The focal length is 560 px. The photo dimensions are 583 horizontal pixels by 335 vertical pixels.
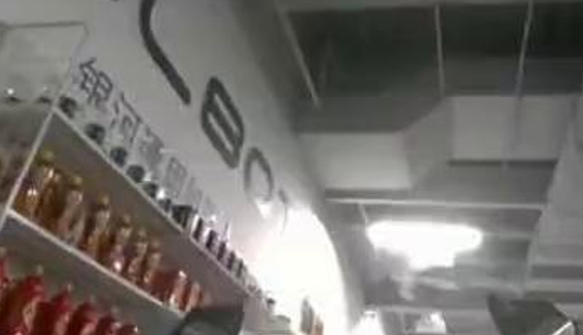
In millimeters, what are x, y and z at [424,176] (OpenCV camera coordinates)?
(1359, 95, 5536)

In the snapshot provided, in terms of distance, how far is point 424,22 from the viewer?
15.396ft

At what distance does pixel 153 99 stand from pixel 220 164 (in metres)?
0.90

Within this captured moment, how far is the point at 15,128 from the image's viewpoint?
1733 millimetres

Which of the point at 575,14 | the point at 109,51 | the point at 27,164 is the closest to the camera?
the point at 27,164

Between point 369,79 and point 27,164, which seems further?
point 369,79

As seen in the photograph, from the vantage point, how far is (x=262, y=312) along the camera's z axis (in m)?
3.66

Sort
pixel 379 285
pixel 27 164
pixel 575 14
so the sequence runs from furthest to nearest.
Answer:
pixel 379 285 → pixel 575 14 → pixel 27 164

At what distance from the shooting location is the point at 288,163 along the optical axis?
5093mm

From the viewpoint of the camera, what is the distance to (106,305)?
223.3 centimetres

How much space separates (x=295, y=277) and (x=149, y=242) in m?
3.05

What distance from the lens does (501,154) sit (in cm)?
533.4

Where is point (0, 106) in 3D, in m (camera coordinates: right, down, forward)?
(-0.845, -0.178, 1.708)

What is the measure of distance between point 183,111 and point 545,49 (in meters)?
3.12

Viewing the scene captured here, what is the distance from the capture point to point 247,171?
4.17 m

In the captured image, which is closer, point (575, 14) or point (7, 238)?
point (7, 238)

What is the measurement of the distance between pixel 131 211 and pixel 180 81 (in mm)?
1154

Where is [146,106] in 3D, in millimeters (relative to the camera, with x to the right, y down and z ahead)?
(-727, -309, 2909)

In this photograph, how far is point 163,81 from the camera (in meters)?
3.04

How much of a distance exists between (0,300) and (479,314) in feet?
22.91

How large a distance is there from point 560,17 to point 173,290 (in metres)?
3.57

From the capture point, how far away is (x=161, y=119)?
305.4 centimetres
